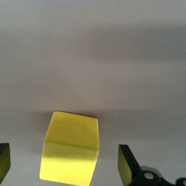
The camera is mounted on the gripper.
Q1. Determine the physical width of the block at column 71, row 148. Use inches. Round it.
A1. 2

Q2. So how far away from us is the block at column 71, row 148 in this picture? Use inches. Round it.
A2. 6

